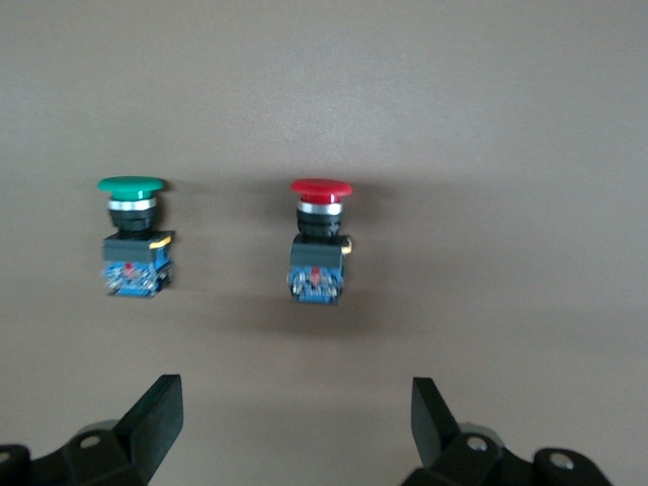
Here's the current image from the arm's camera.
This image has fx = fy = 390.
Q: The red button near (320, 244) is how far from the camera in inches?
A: 9.8 inches
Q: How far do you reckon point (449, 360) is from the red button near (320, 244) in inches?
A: 5.3 inches
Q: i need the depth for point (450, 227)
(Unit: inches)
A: 10.6 inches
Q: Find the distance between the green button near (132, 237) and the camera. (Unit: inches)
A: 10.3 inches
